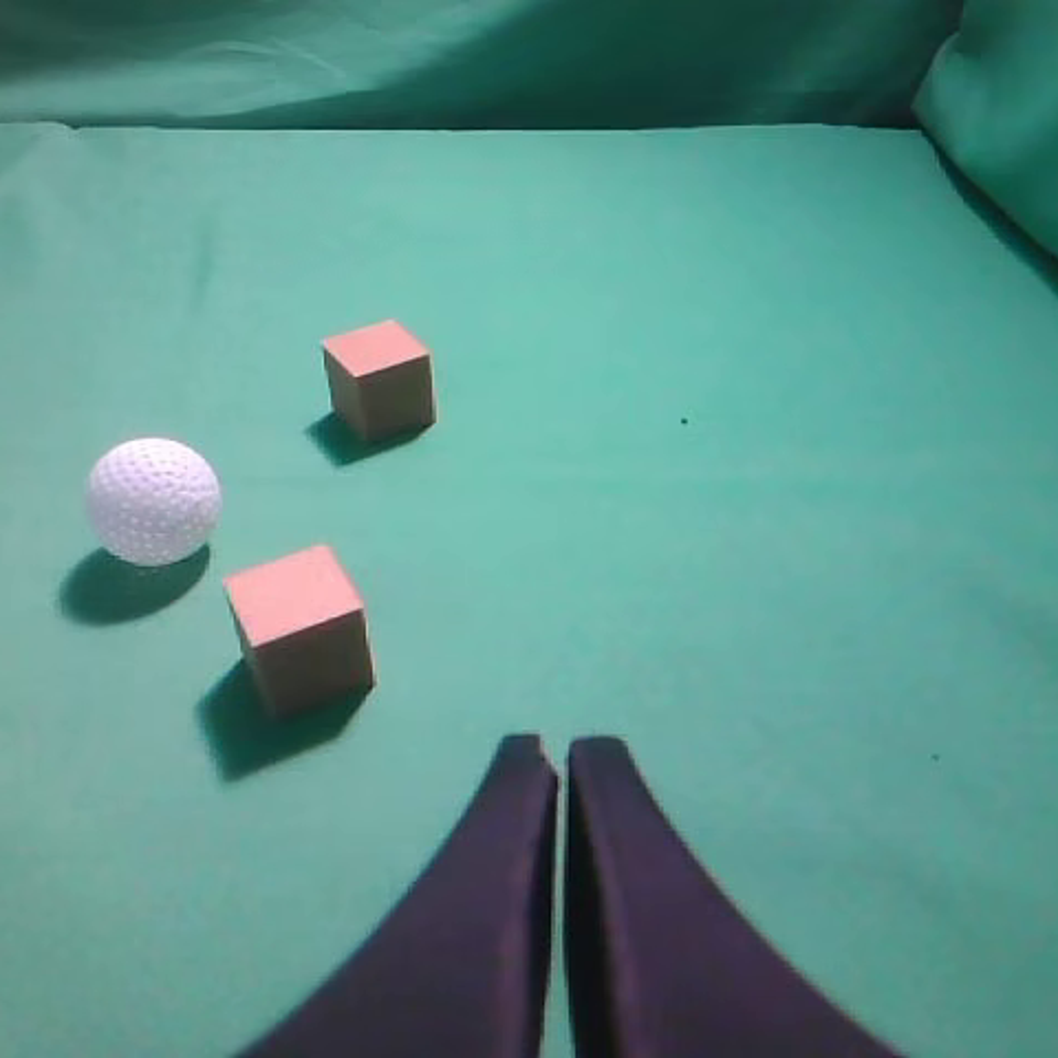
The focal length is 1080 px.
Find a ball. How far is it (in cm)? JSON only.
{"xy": [153, 499], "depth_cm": 32.2}
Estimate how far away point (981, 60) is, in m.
0.590
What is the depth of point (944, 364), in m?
0.449
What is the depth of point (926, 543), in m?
0.358
